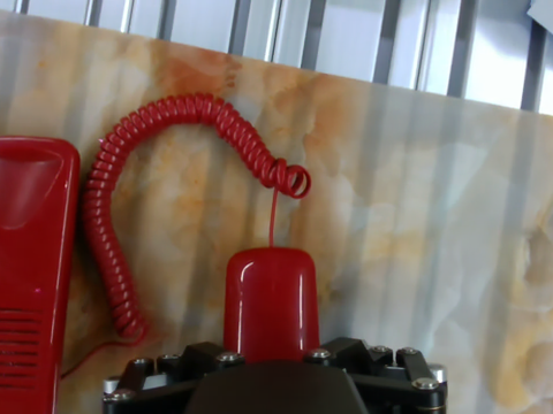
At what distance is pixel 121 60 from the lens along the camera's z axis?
285 mm

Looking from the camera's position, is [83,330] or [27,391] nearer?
[27,391]

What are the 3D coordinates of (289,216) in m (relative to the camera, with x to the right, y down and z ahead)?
(0.007, 0.005, 0.280)

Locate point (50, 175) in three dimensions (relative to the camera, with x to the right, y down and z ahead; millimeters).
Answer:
(-111, -16, 257)

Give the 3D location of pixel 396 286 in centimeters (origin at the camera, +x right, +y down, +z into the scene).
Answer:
(6.4, 4.3, 27.8)

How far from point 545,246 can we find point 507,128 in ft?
0.217

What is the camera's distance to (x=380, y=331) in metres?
0.277

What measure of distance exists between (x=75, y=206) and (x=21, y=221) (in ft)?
0.083

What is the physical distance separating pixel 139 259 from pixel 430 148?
0.167 metres

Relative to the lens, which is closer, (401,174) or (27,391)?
(27,391)

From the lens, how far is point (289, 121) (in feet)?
0.925

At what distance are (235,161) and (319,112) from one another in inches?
2.08

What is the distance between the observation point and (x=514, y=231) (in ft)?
0.911

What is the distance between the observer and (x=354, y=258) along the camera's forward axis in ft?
0.914

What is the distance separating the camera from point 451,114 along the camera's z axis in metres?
0.281

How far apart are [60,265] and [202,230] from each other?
0.072m

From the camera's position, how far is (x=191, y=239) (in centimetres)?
28.1

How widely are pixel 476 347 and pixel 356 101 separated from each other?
146 millimetres

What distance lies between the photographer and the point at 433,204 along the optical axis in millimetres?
279

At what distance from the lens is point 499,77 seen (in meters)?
0.283
